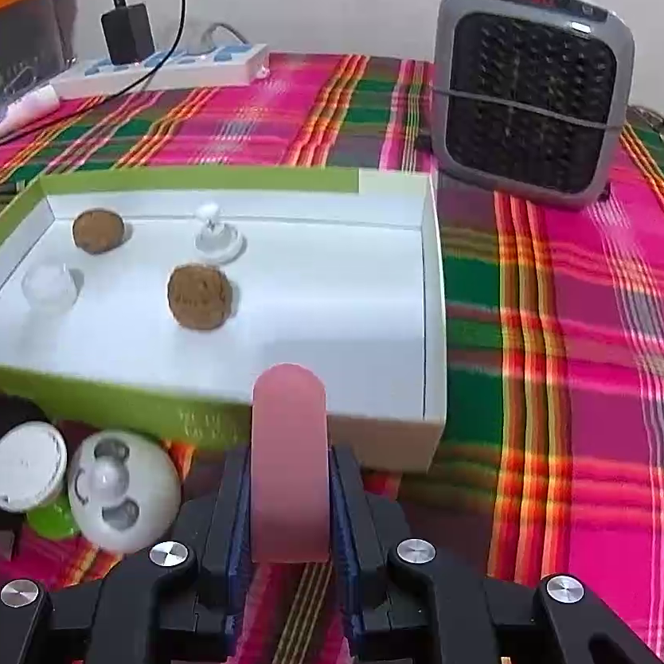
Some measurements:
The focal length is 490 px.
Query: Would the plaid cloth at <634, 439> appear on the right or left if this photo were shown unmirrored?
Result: right
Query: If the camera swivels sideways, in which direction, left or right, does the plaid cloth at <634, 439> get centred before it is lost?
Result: right
